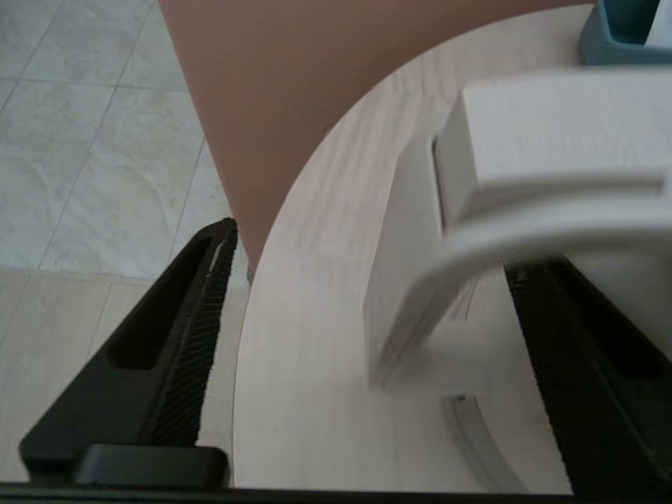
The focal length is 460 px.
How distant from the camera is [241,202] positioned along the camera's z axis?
0.74m

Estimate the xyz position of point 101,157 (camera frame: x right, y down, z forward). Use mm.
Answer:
(-643, -260, 1241)

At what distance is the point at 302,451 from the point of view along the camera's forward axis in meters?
0.21

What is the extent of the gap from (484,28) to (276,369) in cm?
30.6

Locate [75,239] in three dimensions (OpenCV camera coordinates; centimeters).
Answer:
(-64.9, -3.2, 112.4)

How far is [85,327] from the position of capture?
3.355 feet

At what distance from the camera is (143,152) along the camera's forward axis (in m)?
1.25

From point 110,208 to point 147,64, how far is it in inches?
20.96

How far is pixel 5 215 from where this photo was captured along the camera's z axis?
115.2 cm

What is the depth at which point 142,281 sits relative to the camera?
3.538 feet

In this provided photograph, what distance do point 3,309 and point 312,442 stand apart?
112.2 centimetres

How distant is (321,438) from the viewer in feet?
0.71

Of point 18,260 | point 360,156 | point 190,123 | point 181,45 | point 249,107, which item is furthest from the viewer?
point 190,123

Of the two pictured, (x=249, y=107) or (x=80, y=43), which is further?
(x=80, y=43)

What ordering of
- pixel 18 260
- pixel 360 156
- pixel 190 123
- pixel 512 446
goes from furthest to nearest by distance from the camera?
pixel 190 123 > pixel 18 260 > pixel 360 156 > pixel 512 446

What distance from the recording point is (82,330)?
1019 millimetres

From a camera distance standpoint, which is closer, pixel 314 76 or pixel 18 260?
pixel 314 76

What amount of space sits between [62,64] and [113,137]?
36.8 centimetres

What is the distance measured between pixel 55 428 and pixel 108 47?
1.68m

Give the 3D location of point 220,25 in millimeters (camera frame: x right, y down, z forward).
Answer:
(-114, -223, 449)

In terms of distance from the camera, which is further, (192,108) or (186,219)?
(192,108)

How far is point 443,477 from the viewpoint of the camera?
0.21 meters

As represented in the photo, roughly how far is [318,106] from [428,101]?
232mm
